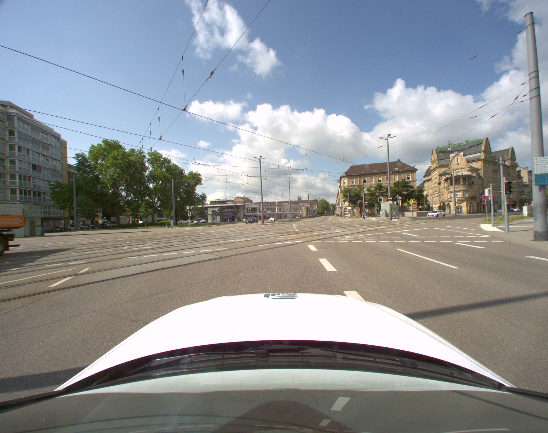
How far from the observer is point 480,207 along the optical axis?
7092 centimetres

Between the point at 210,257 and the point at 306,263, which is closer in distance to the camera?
the point at 306,263

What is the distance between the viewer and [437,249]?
26.7 ft

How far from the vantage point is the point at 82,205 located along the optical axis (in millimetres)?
40552

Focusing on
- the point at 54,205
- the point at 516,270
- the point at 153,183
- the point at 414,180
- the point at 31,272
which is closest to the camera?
the point at 516,270

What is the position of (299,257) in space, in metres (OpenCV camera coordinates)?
(0.75, 1.45, 7.14)

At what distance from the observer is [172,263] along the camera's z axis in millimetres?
6700

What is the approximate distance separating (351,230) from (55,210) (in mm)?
64582

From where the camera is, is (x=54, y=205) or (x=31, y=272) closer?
(x=31, y=272)

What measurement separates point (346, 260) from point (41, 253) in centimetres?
1525

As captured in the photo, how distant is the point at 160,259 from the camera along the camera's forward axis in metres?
7.54

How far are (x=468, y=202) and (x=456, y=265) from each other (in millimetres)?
81390

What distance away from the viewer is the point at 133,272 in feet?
18.7

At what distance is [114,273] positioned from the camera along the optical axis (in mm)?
5679

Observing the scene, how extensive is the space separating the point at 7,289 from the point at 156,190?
58887mm

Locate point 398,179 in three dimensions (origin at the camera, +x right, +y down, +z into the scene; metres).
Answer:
(42.42, -12.43, 72.11)

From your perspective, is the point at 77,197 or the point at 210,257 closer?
the point at 210,257

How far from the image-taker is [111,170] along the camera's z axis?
4296 centimetres

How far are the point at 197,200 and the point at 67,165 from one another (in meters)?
33.9

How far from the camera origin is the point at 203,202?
218ft

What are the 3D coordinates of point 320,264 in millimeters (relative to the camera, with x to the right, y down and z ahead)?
(1292, 1467, 6212)

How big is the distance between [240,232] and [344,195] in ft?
179

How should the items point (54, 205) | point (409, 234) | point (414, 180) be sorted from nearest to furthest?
point (409, 234) < point (54, 205) < point (414, 180)
